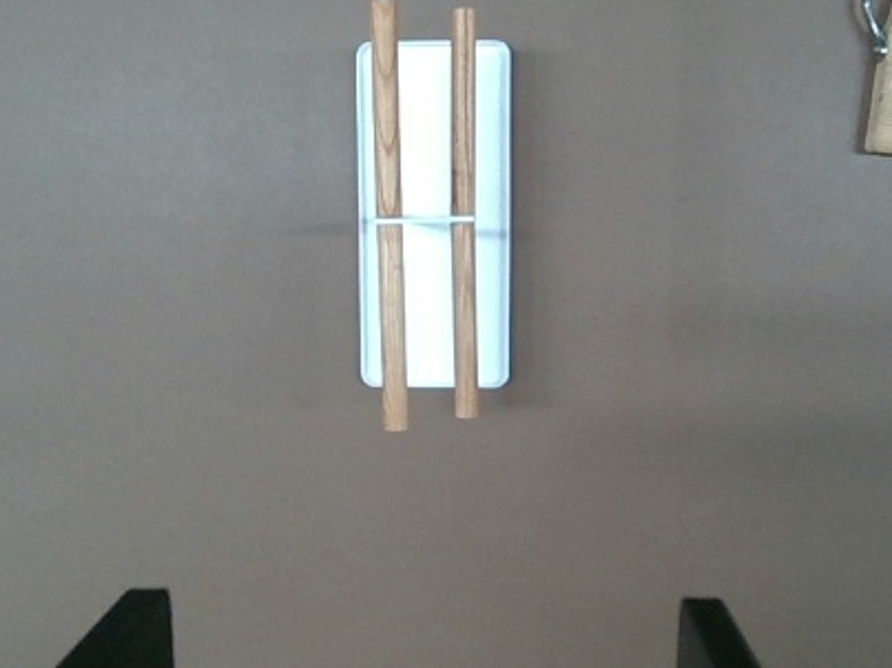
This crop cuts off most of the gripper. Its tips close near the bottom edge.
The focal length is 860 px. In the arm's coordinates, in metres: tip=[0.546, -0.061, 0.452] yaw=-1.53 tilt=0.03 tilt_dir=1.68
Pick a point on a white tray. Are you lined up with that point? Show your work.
White tray: at (426, 169)
Going straight down, the gripper lands at: (488, 353)
Offset right in the picture ≈ -0.038 m
Offset up in the picture ≈ 0.125 m
Picture right, in the arm's axes = (cos(yaw), sin(yaw)) = (cos(-1.53), sin(-1.53)) = (0.041, -0.999)
Picture up, in the arm's axes = (-sin(yaw), cos(yaw)) = (0.999, 0.041)
Move = offset right × picture right + offset up × picture up = -0.038 × (0.041, -0.999) + 0.125 × (0.999, 0.041) = (0.123, 0.043) m
Target = tip + move = (0.546, -0.061) + (0.123, 0.043) = (0.669, -0.018) m
Distance to move = √(0.123² + 0.043²) = 0.130 m
Lined up (within 0.02 m)? 0.130 ≥ 0.02, so no
